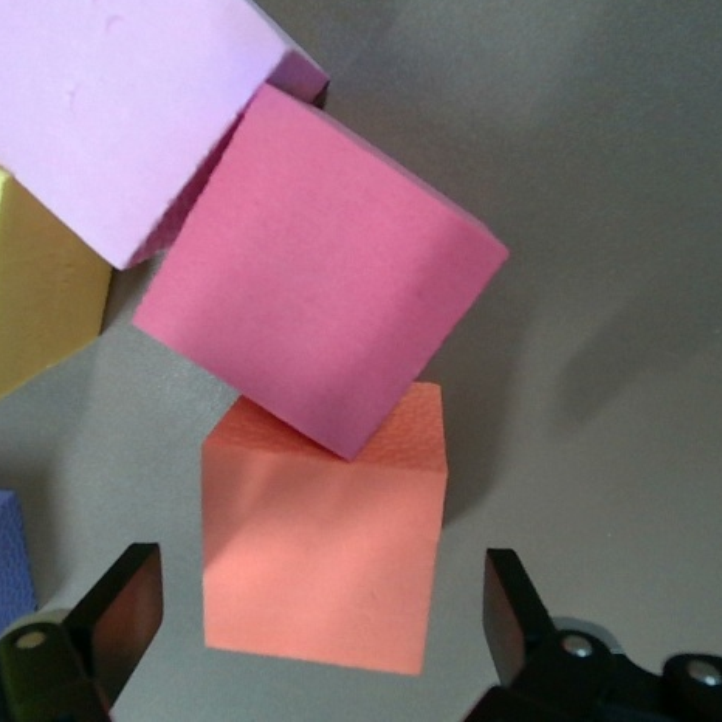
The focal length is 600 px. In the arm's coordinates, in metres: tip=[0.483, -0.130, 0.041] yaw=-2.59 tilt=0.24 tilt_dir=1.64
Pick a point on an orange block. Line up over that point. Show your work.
Orange block: pixel (321, 539)
Where the gripper would land: (323, 583)
Error right in the picture ≈ 0.002 m
Error up in the picture ≈ 0.021 m
Picture right, in the arm's axes = (cos(yaw), sin(yaw)) = (cos(-2.59), sin(-2.59)) = (-0.852, -0.524)
Picture up, in the arm's axes = (-sin(yaw), cos(yaw)) = (0.524, -0.852)
Move = error right × picture right + error up × picture up = 0.002 × (-0.852, -0.524) + 0.021 × (0.524, -0.852) = (0.009, -0.019) m
Goal = tip + move = (0.483, -0.130) + (0.009, -0.019) = (0.492, -0.149) m
Distance to move = √(0.009² + (-0.019)²) = 0.021 m
Lined up already (within 0.02 m)? 0.021 ≥ 0.02, so no
